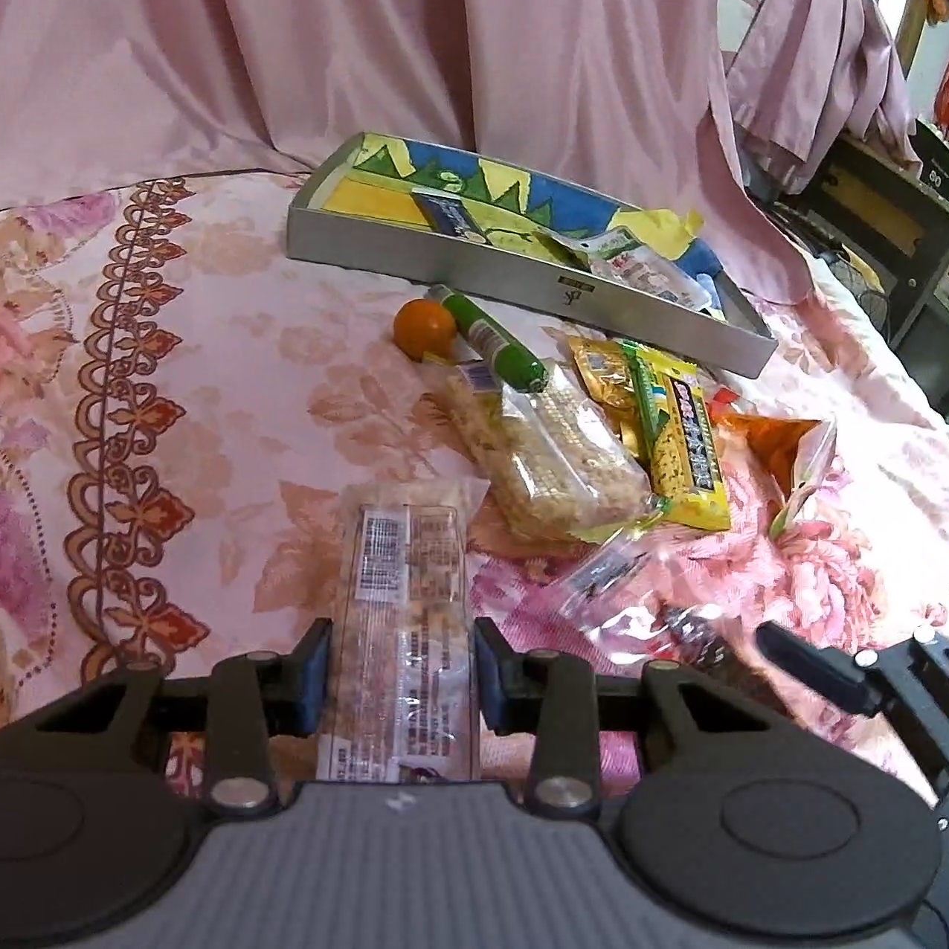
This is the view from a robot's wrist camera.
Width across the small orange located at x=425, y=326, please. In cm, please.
3.2 centimeters
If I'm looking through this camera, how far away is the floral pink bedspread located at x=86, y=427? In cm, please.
20.5 centimeters
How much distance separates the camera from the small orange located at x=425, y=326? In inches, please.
10.5 inches
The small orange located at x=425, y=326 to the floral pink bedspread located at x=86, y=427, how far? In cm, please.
16.8 centimeters
